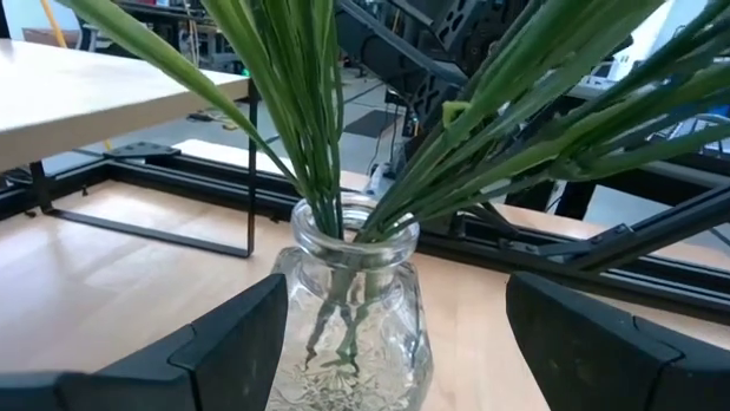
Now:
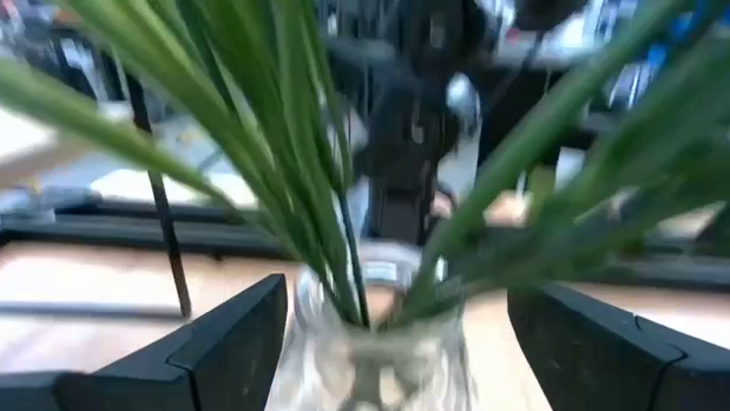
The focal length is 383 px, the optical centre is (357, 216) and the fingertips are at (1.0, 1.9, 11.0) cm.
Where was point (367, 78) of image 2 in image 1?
[428, 86]
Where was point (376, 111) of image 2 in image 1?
[430, 113]
